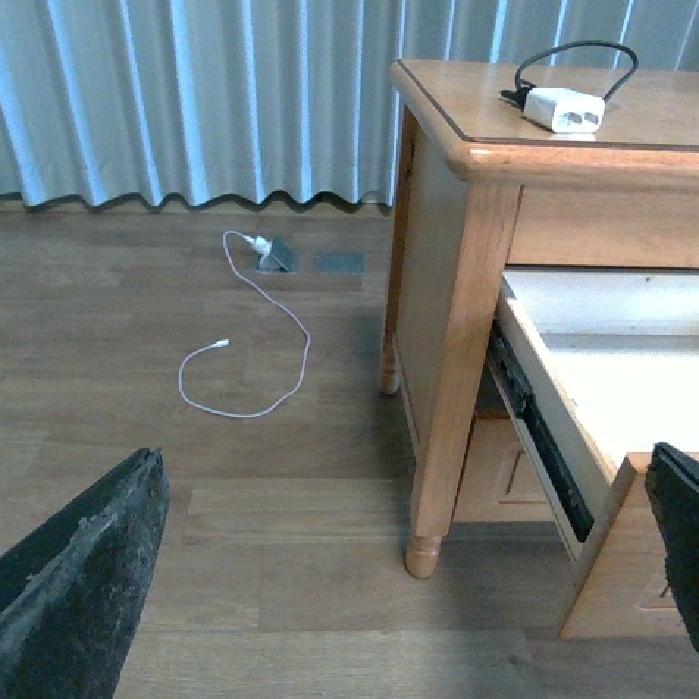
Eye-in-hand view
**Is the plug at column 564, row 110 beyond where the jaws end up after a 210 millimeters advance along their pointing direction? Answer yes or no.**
Yes

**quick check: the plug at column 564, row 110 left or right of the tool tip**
Right

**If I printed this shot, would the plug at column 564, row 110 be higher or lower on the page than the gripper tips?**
Higher

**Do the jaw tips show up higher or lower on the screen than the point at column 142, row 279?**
Lower

